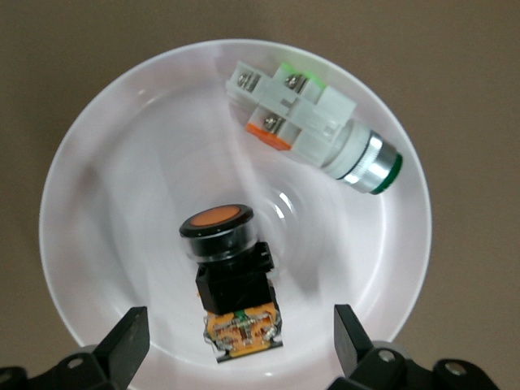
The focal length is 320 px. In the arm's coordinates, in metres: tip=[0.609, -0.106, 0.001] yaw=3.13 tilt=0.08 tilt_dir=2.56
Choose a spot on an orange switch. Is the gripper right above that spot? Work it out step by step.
Orange switch: pixel (229, 279)
Going straight down, the gripper lands at: (241, 310)
Error right in the picture ≈ -0.004 m
Error up in the picture ≈ 0.027 m
Picture right, in the arm's axes = (cos(yaw), sin(yaw)) = (cos(3.13), sin(3.13)) = (-1.000, 0.012)
Picture up, in the arm's axes = (-sin(yaw), cos(yaw)) = (-0.012, -1.000)
Move = error right × picture right + error up × picture up = -0.004 × (-1.000, 0.012) + 0.027 × (-0.012, -1.000) = (0.004, -0.027) m
New position = tip + move = (0.609, -0.106) + (0.004, -0.027) = (0.613, -0.133) m
Distance to move = √(0.004² + (-0.027)²) = 0.027 m
Lined up (within 0.02 m)? 0.027 ≥ 0.02, so no
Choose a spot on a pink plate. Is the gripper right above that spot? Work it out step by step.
Pink plate: pixel (90, 196)
Going straight down, the gripper lands at: (241, 310)
Error right in the picture ≈ -0.072 m
Error up in the picture ≈ 0.061 m
Picture right, in the arm's axes = (cos(yaw), sin(yaw)) = (cos(3.13), sin(3.13)) = (-1.000, 0.012)
Picture up, in the arm's axes = (-sin(yaw), cos(yaw)) = (-0.012, -1.000)
Move = error right × picture right + error up × picture up = -0.072 × (-1.000, 0.012) + 0.061 × (-0.012, -1.000) = (0.071, -0.062) m
New position = tip + move = (0.609, -0.106) + (0.071, -0.062) = (0.680, -0.168) m
Distance to move = √(0.071² + (-0.062)²) = 0.094 m
Lined up (within 0.02 m)? 0.094 ≥ 0.02, so no
